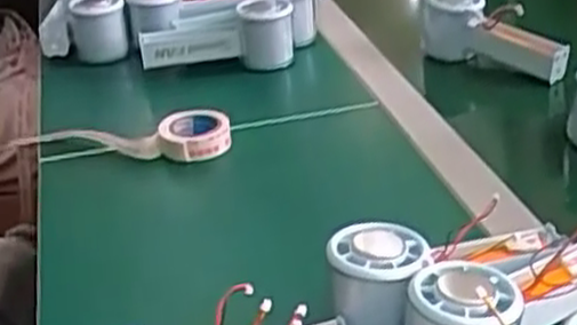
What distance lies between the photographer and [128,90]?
2.975 ft

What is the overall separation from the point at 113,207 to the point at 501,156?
41.9 centimetres

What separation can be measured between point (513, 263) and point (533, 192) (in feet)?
1.53

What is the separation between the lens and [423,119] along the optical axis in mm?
866

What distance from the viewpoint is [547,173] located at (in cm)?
92.4

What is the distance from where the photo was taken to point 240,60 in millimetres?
865

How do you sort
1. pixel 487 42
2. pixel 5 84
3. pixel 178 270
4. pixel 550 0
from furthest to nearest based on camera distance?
1. pixel 5 84
2. pixel 550 0
3. pixel 487 42
4. pixel 178 270

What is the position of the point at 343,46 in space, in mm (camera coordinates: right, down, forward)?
(58, -123, 943)

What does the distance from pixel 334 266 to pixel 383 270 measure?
2.8 centimetres

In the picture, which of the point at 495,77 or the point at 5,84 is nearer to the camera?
the point at 495,77

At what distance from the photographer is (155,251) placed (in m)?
0.70

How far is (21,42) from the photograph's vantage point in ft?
4.47

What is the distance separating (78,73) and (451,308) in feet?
2.00

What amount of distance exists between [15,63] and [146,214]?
755mm

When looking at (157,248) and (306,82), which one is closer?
(157,248)

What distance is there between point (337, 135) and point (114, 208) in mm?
193

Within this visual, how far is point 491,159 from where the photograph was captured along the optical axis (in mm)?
928

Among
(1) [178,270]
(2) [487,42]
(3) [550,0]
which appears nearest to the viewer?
(1) [178,270]

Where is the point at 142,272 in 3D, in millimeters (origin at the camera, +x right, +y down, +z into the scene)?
(-116, 88, 705)

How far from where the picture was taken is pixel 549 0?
3.768 feet

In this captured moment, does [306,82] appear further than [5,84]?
No

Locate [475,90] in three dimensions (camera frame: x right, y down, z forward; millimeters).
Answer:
(186, -71, 875)

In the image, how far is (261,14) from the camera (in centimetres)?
85.5
